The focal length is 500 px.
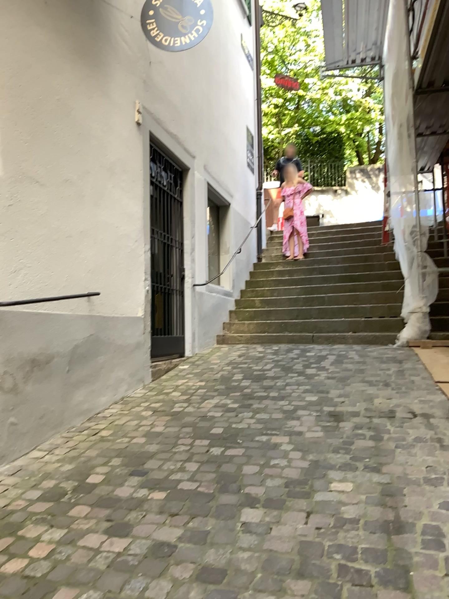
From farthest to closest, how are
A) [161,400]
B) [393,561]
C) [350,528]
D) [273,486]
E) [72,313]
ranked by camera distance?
[161,400], [72,313], [273,486], [350,528], [393,561]

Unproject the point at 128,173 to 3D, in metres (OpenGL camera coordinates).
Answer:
(-0.81, 1.04, -4.19)

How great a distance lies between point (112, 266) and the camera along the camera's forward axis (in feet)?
12.7

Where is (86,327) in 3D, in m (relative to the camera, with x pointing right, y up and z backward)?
(-0.97, -0.21, -3.51)

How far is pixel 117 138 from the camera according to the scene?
401 centimetres

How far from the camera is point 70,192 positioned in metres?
3.35

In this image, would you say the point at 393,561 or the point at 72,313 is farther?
the point at 72,313

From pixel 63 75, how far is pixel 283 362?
3.08 meters

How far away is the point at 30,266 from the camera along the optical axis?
2939mm

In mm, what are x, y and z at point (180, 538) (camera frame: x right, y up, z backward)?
(-167, -882, -1838)

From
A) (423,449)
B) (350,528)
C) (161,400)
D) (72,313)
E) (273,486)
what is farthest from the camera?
(161,400)

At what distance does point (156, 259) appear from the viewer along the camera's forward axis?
196 inches

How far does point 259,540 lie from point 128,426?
1595 millimetres

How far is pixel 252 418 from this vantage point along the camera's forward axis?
317 cm

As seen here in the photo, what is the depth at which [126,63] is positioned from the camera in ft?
13.7

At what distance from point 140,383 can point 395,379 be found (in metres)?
2.07

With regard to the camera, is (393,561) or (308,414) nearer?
(393,561)

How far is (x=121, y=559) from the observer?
1.74m

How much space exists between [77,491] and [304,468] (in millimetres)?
1060

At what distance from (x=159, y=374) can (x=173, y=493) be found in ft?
8.67

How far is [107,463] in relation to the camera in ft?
8.52

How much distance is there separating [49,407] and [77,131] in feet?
6.10

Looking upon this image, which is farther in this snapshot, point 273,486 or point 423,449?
point 423,449
